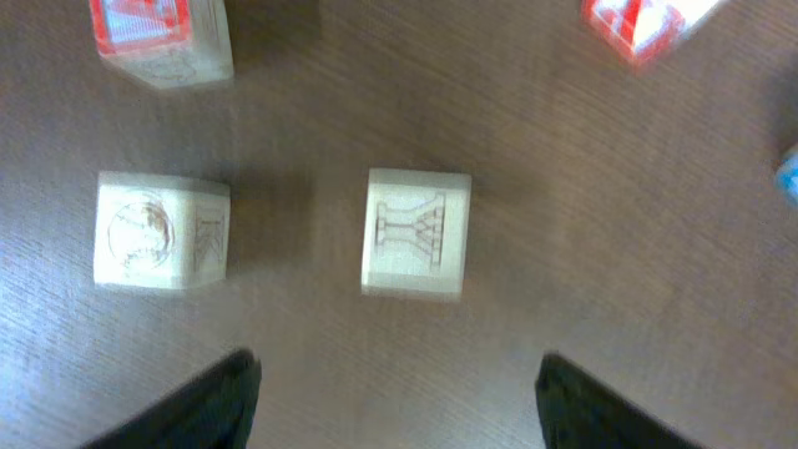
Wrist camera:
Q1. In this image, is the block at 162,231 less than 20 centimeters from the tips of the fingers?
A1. yes

